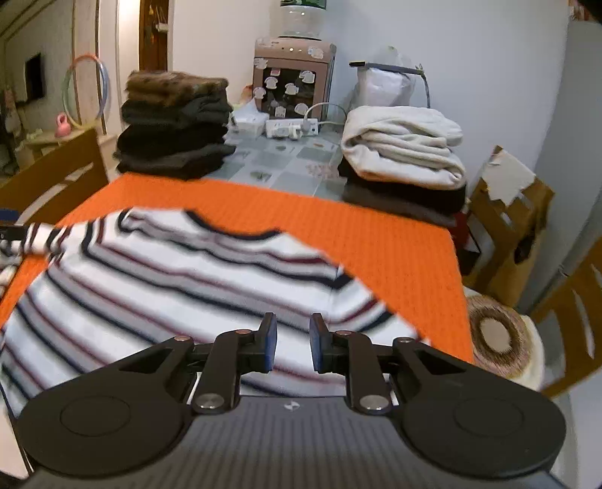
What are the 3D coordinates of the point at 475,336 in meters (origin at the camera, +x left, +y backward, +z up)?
(-0.574, -0.723, -0.266)

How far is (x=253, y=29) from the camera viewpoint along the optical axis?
0.926m

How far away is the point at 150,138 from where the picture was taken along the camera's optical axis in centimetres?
55.8

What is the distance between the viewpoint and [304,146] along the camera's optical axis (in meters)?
0.835

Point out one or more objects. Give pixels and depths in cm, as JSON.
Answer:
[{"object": "torn cardboard box", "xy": [508, 211], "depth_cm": 85.8}, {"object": "mat", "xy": [376, 233], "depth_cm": 50.6}, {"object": "sweater", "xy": [169, 271], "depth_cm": 37.2}]

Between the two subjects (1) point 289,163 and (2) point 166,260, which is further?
(1) point 289,163

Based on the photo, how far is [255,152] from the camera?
2.512 ft

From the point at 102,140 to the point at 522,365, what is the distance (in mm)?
3453

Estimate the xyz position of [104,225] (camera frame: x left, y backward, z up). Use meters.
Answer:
(0.344, -0.424, 0.048)

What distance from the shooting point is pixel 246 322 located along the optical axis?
12.73 inches

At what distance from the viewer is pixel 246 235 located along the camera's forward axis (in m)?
0.449

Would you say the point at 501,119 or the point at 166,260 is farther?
the point at 501,119

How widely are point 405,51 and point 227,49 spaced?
77.9cm

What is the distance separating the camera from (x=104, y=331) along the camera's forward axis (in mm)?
285

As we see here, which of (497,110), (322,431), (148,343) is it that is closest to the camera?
(322,431)

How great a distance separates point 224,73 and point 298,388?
1318 millimetres

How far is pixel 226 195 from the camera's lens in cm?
56.4

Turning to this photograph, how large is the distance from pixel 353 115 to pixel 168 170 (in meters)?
0.438
